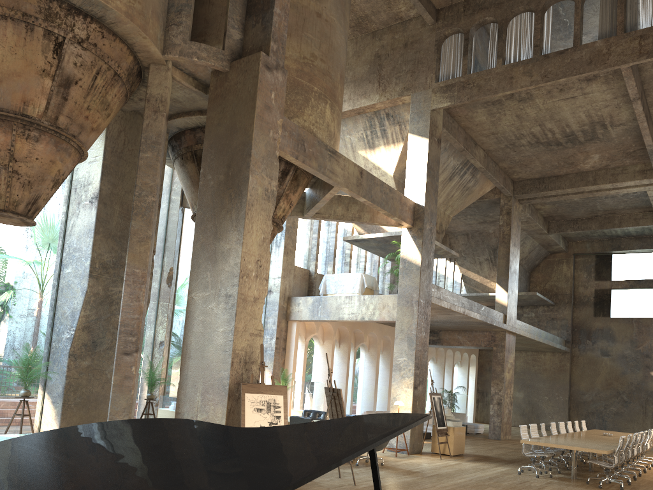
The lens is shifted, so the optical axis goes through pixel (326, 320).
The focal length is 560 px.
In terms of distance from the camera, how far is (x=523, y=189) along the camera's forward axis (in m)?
20.3

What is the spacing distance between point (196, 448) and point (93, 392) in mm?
9796

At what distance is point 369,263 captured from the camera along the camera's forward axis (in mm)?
63208

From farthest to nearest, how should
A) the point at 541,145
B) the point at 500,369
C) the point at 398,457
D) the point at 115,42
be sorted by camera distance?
the point at 500,369 > the point at 541,145 > the point at 398,457 > the point at 115,42

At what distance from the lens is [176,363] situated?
53.9 m

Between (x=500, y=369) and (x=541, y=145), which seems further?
(x=500, y=369)

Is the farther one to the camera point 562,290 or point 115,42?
point 562,290

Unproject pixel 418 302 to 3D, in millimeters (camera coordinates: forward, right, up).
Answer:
(14002, 2286, 452)

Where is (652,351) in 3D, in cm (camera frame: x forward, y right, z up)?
(2551, 1485, -141)

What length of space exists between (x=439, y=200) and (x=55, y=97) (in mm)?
13657

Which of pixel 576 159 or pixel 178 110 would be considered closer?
pixel 178 110

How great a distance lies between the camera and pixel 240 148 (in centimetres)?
840

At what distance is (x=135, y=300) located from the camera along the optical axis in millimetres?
8388

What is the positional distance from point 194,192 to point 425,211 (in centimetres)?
591

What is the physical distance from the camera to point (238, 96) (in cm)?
857

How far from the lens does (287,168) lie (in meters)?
11.4

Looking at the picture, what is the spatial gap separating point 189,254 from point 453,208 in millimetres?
39824

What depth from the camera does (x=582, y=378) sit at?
27.1 m

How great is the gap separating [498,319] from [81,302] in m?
14.2

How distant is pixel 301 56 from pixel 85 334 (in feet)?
21.9

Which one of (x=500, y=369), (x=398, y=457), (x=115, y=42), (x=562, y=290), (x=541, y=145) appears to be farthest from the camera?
(x=562, y=290)

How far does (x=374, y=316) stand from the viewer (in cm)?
1515

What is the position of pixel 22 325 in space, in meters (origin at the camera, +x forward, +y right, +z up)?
(42.83, -23.27, -0.37)
